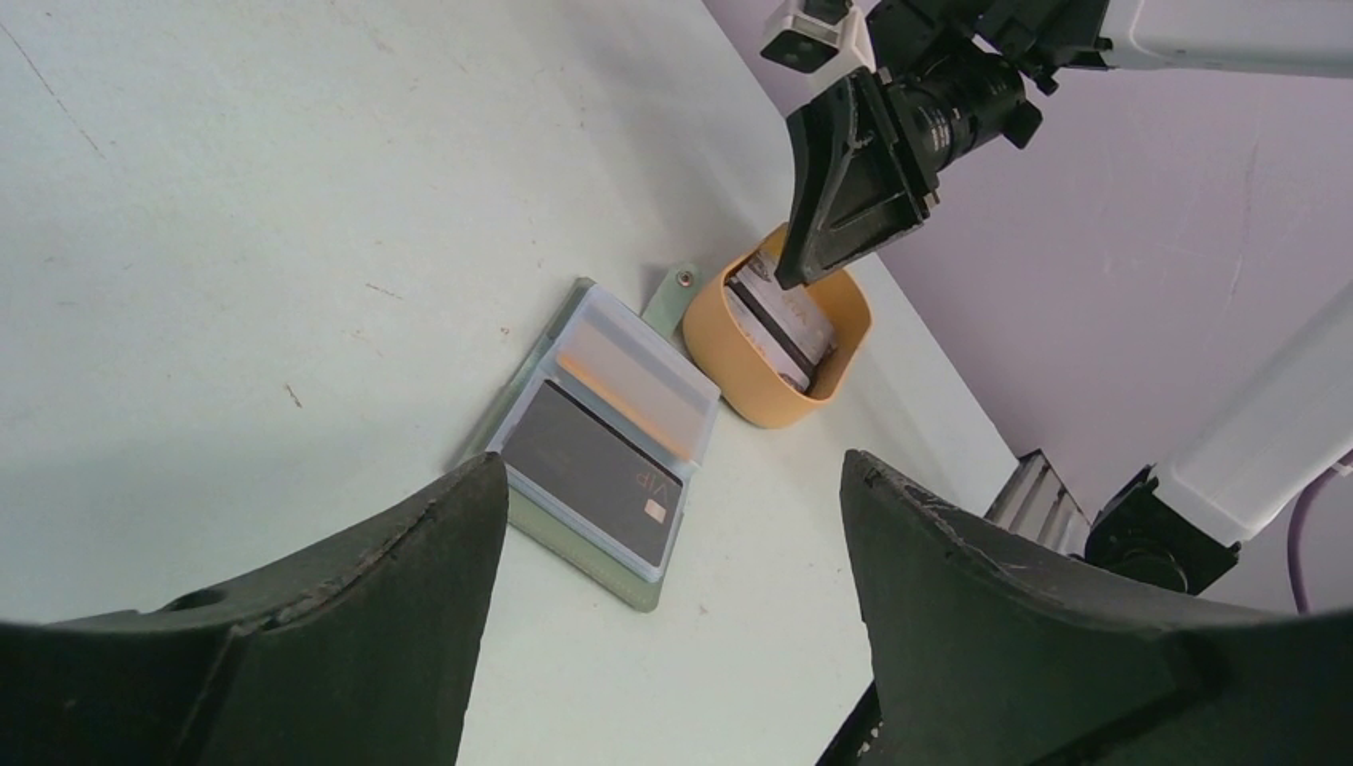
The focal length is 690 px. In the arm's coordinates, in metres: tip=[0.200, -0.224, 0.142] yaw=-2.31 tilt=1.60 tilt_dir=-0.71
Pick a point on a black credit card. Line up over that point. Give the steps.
Black credit card: pixel (565, 450)
Where the gripper would land: (417, 651)
Offset right in the picture ≈ 0.038 m
Offset up in the picture ≈ 0.092 m
Picture right, in the arm's axes = (cos(yaw), sin(yaw)) = (cos(-2.31), sin(-2.31)) = (-0.674, -0.739)
Picture up, in the arm's axes = (-sin(yaw), cos(yaw)) = (0.739, -0.674)
Move = offset right × picture right + offset up × picture up = 0.038 × (-0.674, -0.739) + 0.092 × (0.739, -0.674) = (0.042, -0.090) m
Goal = tip + move = (0.200, -0.224) + (0.042, -0.090) = (0.242, -0.314) m
Length of the move = √(0.042² + (-0.090)²) = 0.099 m
Already lined up (within 0.02 m)? 0.099 ≥ 0.02, so no
